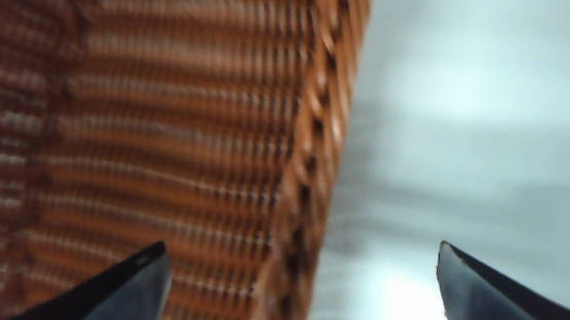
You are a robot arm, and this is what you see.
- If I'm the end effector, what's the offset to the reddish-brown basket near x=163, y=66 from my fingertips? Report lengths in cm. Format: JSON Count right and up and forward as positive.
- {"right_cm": -6.9, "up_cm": 3.5, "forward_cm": 11.5}
